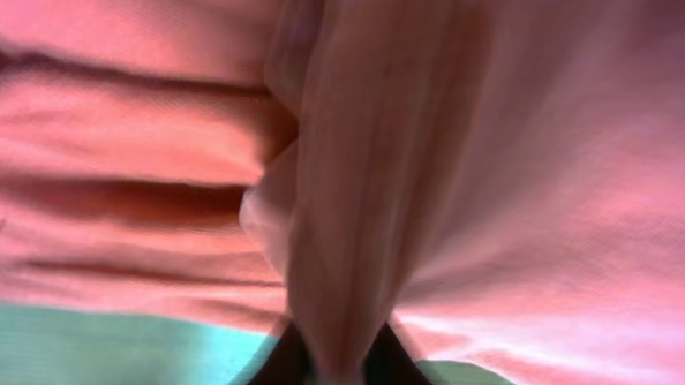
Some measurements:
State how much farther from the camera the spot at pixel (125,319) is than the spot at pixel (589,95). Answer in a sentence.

Depth difference is 5.4 centimetres.

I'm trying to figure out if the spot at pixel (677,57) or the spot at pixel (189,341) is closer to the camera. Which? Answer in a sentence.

That's the spot at pixel (677,57).

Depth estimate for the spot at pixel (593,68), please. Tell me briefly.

Roughly 9.4 centimetres from the viewpoint.

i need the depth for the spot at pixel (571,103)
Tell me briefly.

Approximately 9.9 centimetres.

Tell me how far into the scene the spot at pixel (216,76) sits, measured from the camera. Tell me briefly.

Roughly 9.4 centimetres from the viewpoint.

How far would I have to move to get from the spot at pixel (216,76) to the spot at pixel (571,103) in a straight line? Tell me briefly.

9.3 centimetres

